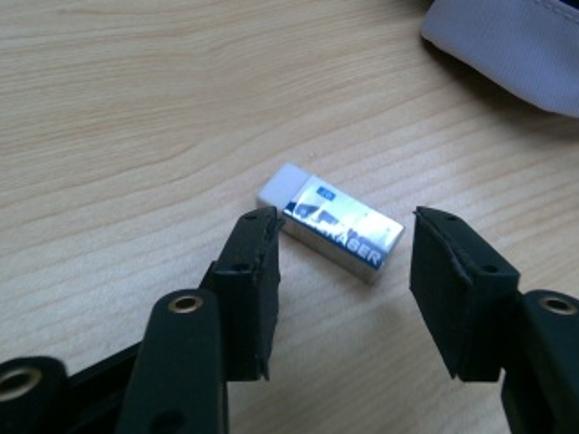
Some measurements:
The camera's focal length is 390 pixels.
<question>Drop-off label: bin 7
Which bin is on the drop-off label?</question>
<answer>The label says bin 7.</answer>
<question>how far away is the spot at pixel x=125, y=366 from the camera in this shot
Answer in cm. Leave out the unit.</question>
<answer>6.5</answer>
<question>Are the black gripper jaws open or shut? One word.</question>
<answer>Open</answer>
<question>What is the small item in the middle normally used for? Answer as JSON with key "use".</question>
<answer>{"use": "rubbing out pencil marks"}</answer>
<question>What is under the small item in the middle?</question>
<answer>A light wood-grain surface</answer>
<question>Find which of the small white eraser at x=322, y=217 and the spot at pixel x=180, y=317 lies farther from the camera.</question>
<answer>small white eraser at x=322, y=217</answer>
